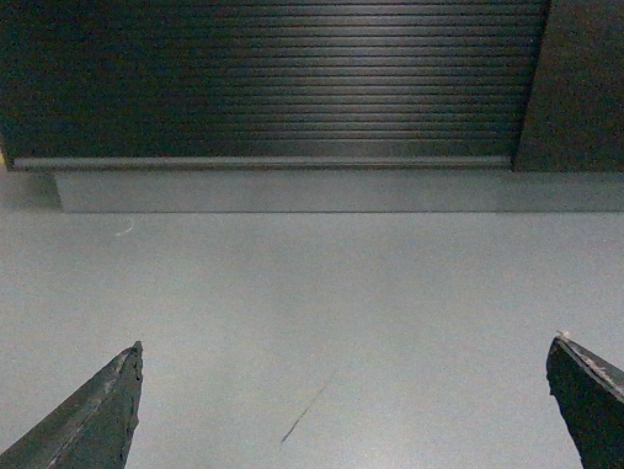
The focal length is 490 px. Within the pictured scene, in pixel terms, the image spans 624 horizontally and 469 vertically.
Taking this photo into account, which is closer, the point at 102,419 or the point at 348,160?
the point at 102,419

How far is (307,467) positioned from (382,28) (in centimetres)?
91.4

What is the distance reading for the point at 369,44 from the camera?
1137 millimetres

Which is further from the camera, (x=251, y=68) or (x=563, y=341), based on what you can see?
(x=251, y=68)

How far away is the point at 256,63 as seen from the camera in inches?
45.36

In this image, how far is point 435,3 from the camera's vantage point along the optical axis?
3.610 feet

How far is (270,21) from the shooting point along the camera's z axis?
3.648 feet

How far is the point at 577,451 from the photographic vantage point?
0.280ft

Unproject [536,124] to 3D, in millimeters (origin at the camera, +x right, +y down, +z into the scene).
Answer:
(527, -258, 1192)

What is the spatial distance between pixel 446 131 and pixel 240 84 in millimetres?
510

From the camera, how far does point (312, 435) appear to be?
0.77 metres

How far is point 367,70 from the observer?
1.16 m

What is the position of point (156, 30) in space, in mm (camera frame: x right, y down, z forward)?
(-349, -459, 1107)

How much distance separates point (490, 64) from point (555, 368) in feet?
3.92

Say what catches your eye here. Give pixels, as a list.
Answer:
- darker panel (617, 53)

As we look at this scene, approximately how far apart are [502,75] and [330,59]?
0.40 m

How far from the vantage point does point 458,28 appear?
1124mm

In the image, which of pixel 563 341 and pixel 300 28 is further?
pixel 300 28
